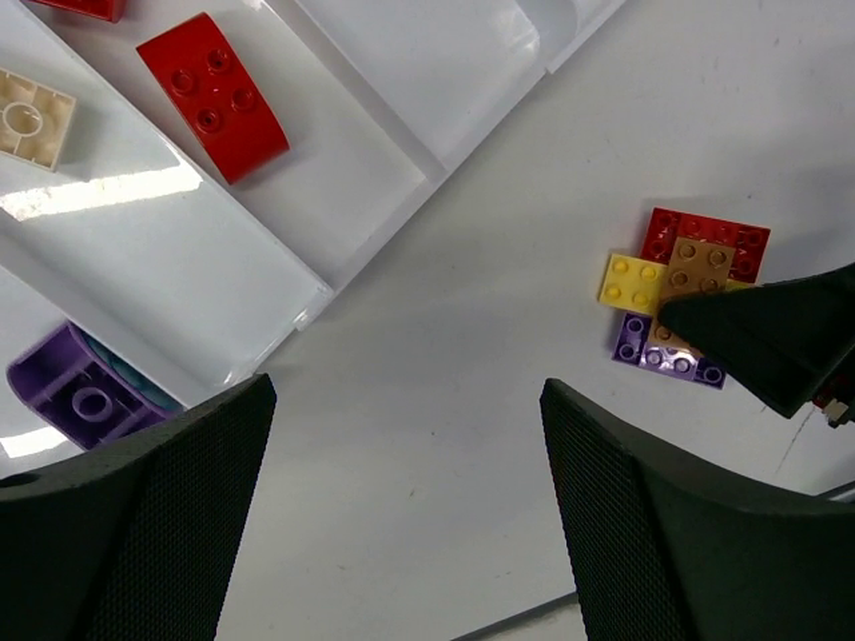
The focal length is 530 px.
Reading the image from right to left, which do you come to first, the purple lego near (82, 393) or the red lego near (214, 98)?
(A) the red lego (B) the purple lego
(A) the red lego

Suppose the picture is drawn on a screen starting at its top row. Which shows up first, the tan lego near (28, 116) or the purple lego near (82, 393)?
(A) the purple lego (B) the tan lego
(B) the tan lego

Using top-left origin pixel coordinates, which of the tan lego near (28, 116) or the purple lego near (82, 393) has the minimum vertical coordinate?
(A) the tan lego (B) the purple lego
(A) the tan lego

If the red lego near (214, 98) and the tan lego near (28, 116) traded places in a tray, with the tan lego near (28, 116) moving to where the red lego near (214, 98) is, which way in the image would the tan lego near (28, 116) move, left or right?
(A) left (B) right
(B) right

